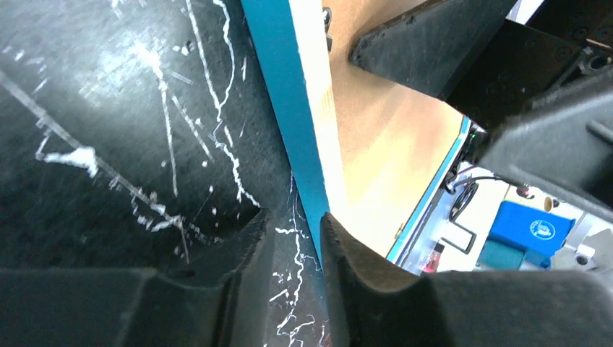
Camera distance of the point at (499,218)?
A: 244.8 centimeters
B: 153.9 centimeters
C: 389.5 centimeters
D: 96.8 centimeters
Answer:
A
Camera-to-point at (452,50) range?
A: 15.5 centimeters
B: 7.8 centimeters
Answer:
A
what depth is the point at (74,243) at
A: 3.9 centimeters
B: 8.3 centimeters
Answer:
B
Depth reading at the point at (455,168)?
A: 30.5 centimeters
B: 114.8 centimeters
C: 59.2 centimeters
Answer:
C
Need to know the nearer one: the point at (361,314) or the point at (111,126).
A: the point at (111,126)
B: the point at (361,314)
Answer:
B
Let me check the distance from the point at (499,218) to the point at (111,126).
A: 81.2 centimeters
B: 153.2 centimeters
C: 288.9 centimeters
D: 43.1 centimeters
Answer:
C
